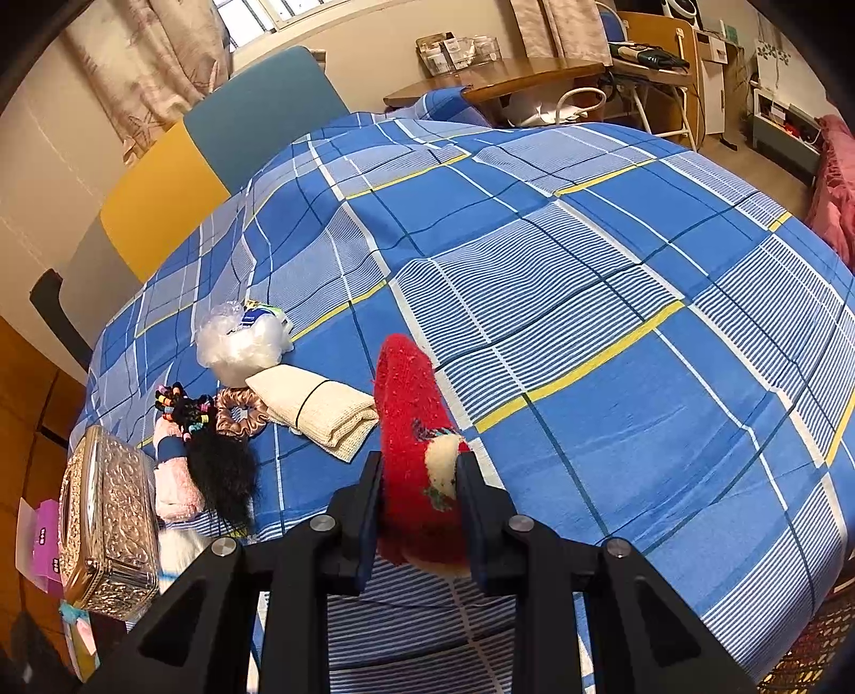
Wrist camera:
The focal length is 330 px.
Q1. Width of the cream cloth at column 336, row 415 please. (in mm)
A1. 41 mm

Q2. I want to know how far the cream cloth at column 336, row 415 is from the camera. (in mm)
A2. 190 mm

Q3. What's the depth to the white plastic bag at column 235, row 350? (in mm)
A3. 228 mm

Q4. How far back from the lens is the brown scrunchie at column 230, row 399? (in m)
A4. 0.266 m

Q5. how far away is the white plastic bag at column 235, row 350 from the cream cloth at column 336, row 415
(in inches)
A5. 4.3 in

